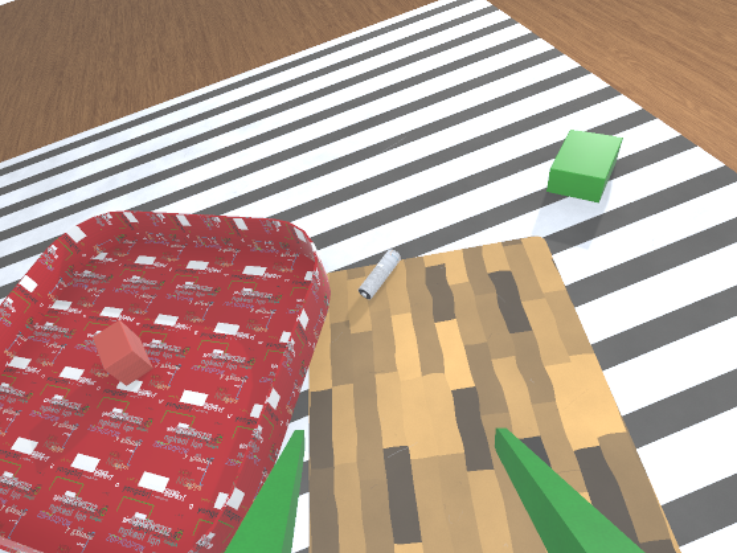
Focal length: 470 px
1. Distance of the battery near (379, 274) from the lens in cm? Reply in plain English.
The depth is 41.5 centimetres.
2. Report the depth value at the block near (122, 353). (Unit: cm) Reply in plain English.
It's 38.4 centimetres away.
3. How far is the tray near (148, 438) located from the block near (122, 353) in cm? Reply in plain English.
Looks like 7.3 centimetres.
